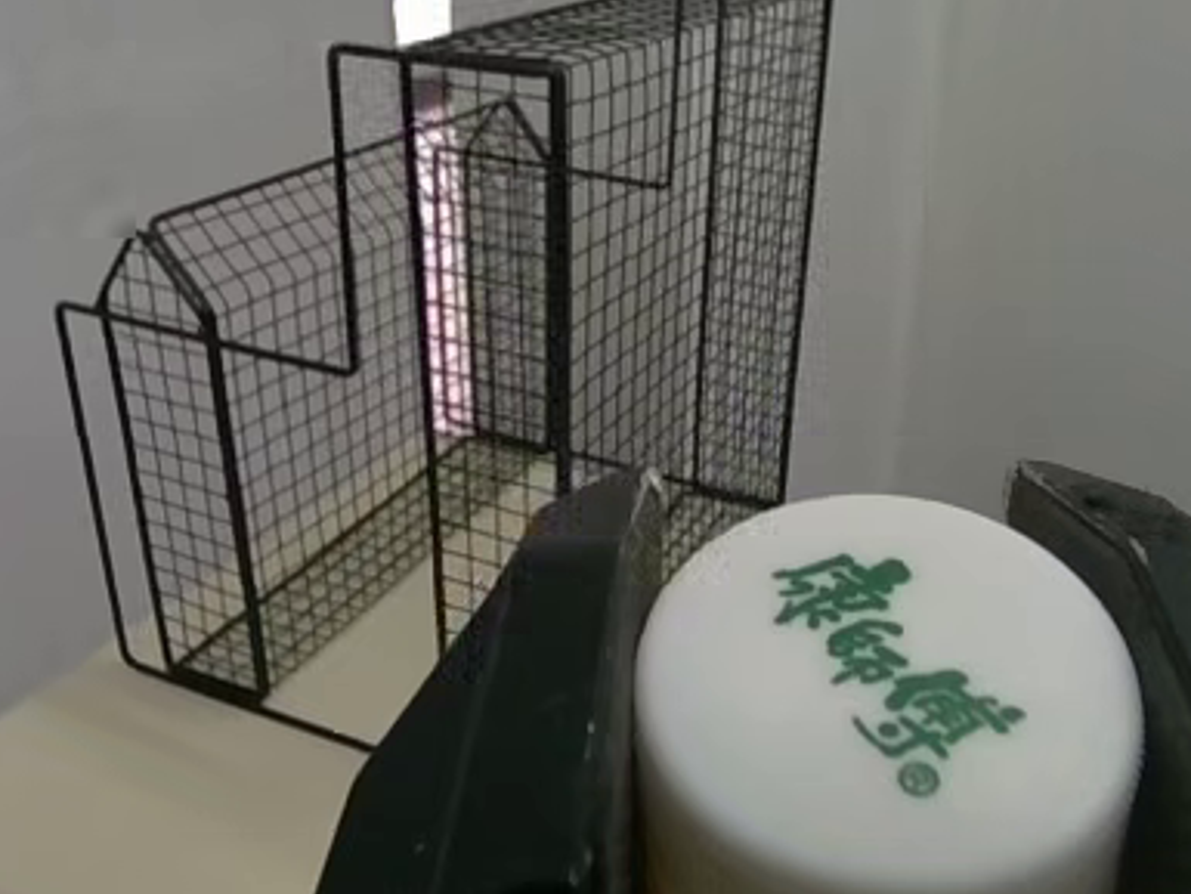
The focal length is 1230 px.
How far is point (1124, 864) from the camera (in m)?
0.07
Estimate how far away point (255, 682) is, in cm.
53.1
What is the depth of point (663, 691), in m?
0.07
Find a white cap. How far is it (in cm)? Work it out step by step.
Pixel: (892, 709)
Opposite edges: (641, 776), (1136, 776)
Span in the image = 1136 - 641 = 495 px
Real span ≈ 2.8 cm
Depth = focal length * real span / span in the image = 1230 * 2.8 / 495 = 7.0 cm
